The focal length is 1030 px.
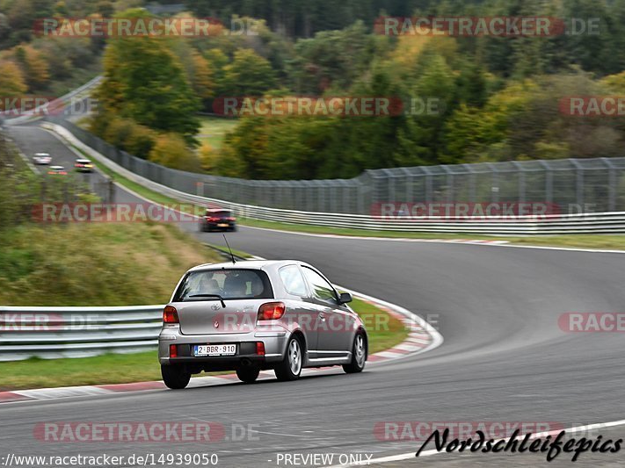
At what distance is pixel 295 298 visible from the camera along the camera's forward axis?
12.0 m

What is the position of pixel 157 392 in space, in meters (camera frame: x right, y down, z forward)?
(-1.69, 1.74, 11.31)

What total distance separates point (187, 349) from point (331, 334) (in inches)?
76.2

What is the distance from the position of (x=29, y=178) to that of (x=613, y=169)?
18962 mm

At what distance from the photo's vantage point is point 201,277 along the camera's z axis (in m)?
11.8

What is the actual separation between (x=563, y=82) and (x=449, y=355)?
49331 mm

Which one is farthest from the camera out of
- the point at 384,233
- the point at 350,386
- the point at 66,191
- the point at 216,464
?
the point at 384,233

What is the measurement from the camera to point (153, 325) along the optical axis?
16796 mm

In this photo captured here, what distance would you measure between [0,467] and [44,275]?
491 inches

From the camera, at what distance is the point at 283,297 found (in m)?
11.7

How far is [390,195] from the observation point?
47837 mm

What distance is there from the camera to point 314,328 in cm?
1225

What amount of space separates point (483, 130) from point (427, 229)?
1262 inches

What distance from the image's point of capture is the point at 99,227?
2638 cm

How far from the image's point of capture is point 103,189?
31.2 m

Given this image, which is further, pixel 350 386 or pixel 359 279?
pixel 359 279

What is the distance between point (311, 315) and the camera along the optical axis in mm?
12227

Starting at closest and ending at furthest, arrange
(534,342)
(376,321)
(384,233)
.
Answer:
(534,342), (376,321), (384,233)

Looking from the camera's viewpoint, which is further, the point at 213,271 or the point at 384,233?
the point at 384,233

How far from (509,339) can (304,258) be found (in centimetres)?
1702

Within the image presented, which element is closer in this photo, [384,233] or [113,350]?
[113,350]

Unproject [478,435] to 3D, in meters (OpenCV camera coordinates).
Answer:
(1.13, 1.37, 7.01)

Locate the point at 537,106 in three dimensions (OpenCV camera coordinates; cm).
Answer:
(1285, -728, 5895)
